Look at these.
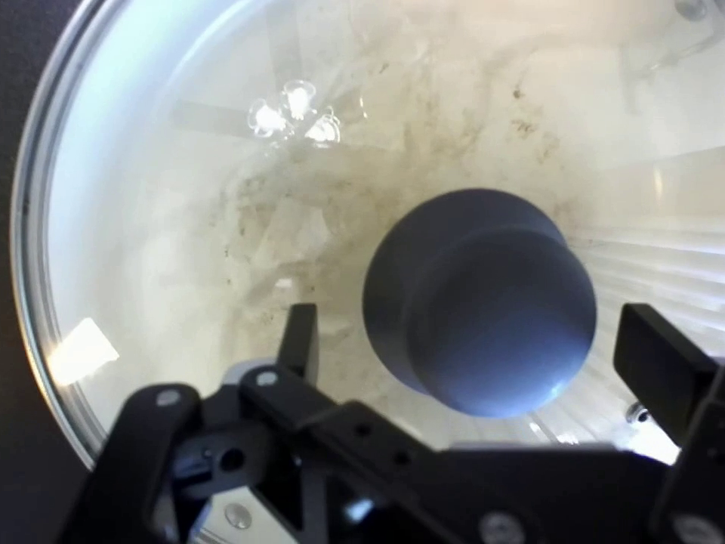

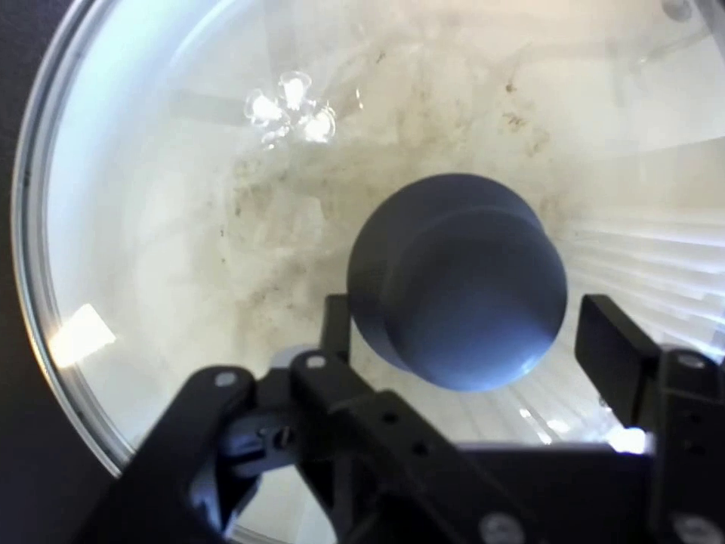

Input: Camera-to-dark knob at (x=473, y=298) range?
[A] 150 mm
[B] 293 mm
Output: [A] 150 mm
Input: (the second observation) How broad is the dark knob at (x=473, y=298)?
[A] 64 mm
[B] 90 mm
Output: [A] 64 mm
